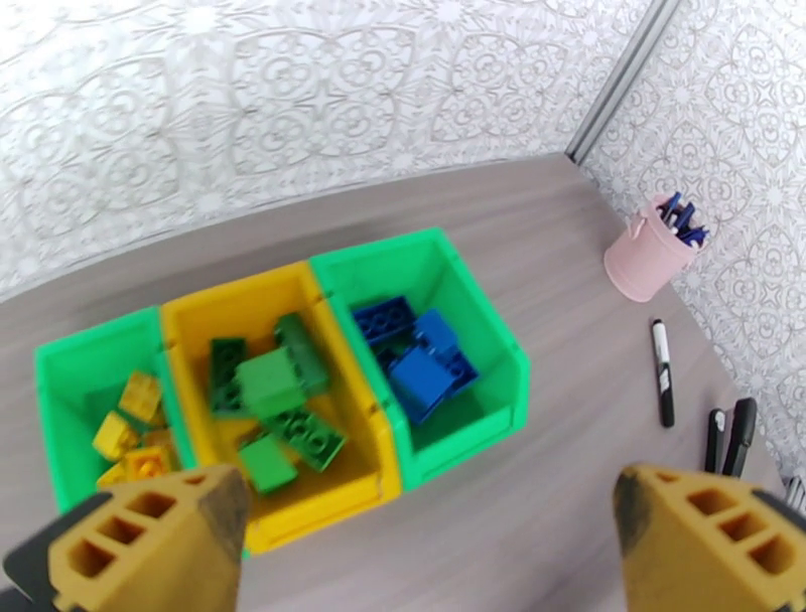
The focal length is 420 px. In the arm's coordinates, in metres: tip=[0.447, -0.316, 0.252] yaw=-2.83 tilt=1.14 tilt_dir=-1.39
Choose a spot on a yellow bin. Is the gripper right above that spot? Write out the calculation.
Yellow bin: at (278, 519)
Going straight down, the gripper lands at: (336, 538)
Gap right in the image ≈ -0.043 m
Gap up in the image ≈ 0.006 m
Image right, in the arm's axes = (cos(yaw), sin(yaw)) = (cos(-2.83), sin(-2.83)) = (-0.952, -0.307)
Image up, in the arm's axes = (-sin(yaw), cos(yaw)) = (0.307, -0.952)
Move = gap right · image right + gap up · image up = -0.043 · (-0.952, -0.307) + 0.006 · (0.307, -0.952) = (0.043, 0.007) m
Goal = tip + move = (0.447, -0.316) + (0.043, 0.007) = (0.490, -0.309) m
Distance to move = √(0.043² + 0.007²) = 0.044 m
Lined up (within 0.02 m)? 0.044 ≥ 0.02, so no
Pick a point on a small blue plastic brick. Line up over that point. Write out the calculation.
Small blue plastic brick: at (384, 319)
Going straight down, the gripper lands at: (336, 538)
Gap right in the image ≈ 0.024 m
Gap up in the image ≈ 0.185 m
Image right, in the arm's axes = (cos(yaw), sin(yaw)) = (cos(-2.83), sin(-2.83)) = (-0.952, -0.307)
Image up, in the arm's axes = (-sin(yaw), cos(yaw)) = (0.307, -0.952)
Move = gap right · image right + gap up · image up = 0.024 · (-0.952, -0.307) + 0.185 · (0.307, -0.952) = (0.034, -0.183) m
Goal = tip + move = (0.447, -0.316) + (0.034, -0.183) = (0.481, -0.499) m
Distance to move = √(0.034² + (-0.183)²) = 0.186 m
Already lined up (within 0.02 m)? 0.186 ≥ 0.02, so no
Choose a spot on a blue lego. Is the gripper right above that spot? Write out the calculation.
Blue lego: at (434, 334)
Going straight down, the gripper lands at: (336, 538)
Gap right in the image ≈ 0.054 m
Gap up in the image ≈ 0.150 m
Image right, in the arm's axes = (cos(yaw), sin(yaw)) = (cos(-2.83), sin(-2.83)) = (-0.952, -0.307)
Image up, in the arm's axes = (-sin(yaw), cos(yaw)) = (0.307, -0.952)
Move = gap right · image right + gap up · image up = 0.054 · (-0.952, -0.307) + 0.150 · (0.307, -0.952) = (-0.005, -0.159) m
Goal = tip + move = (0.447, -0.316) + (-0.005, -0.159) = (0.442, -0.475) m
Distance to move = √((-0.005)² + (-0.159)²) = 0.159 m
Lined up (within 0.02 m)? 0.159 ≥ 0.02, so no
